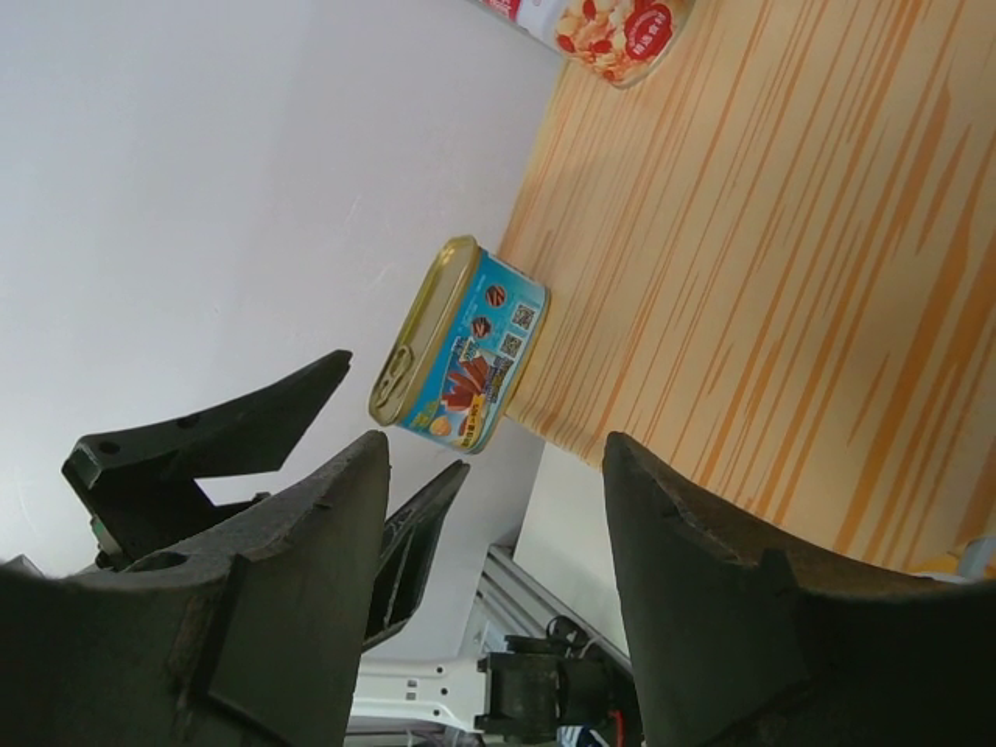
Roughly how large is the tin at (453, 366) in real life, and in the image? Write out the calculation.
Real size ≈ 9.1 cm
Opposite edges: (422, 435), (503, 261)
Apparent size = √((503 - 422)² + (435 - 261)²) = 192 px
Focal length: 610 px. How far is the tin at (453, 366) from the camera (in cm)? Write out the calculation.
Depth = focal length × real size / apparent size = 610 × 9.1 / 192 = 28.9 cm
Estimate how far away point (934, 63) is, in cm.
16.0
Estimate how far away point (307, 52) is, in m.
0.72
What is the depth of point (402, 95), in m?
0.78
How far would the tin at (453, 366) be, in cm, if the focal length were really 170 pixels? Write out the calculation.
Depth = focal length × real size / apparent size = 170 × 9.1 / 192 = 8.1 cm
